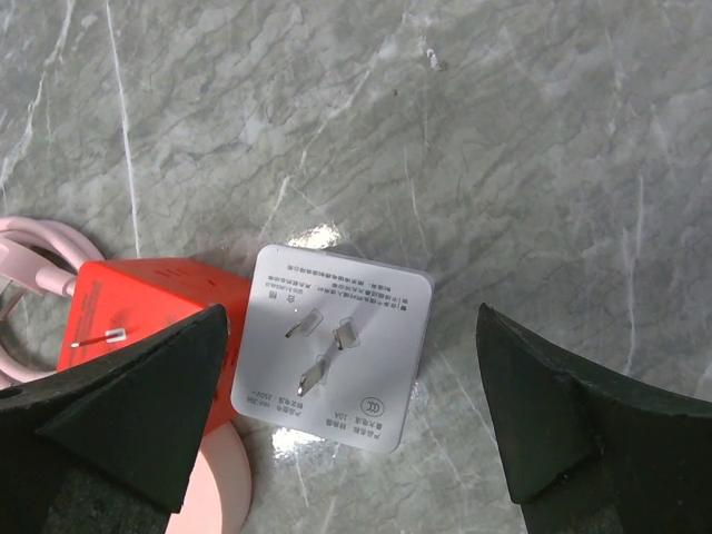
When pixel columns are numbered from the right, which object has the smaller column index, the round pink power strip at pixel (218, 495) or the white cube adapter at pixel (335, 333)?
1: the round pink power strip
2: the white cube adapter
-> 2
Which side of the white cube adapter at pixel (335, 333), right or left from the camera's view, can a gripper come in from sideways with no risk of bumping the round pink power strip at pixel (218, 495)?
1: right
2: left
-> 1
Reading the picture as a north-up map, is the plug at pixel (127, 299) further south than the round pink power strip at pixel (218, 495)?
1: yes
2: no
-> 2
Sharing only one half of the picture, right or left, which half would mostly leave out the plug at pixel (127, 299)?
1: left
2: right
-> 2
